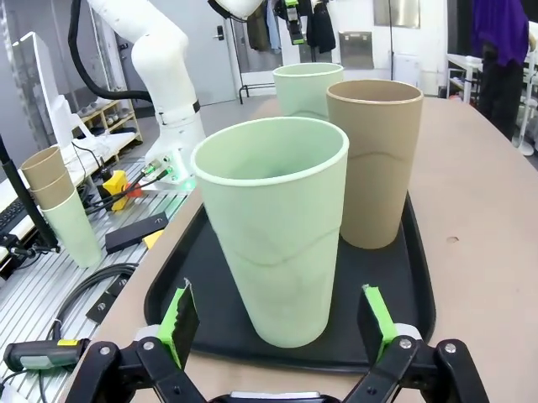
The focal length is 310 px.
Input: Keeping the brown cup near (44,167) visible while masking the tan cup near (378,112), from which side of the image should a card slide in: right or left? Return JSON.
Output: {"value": "right"}
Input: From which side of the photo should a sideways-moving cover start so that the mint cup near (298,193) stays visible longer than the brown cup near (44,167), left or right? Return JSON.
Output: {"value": "left"}
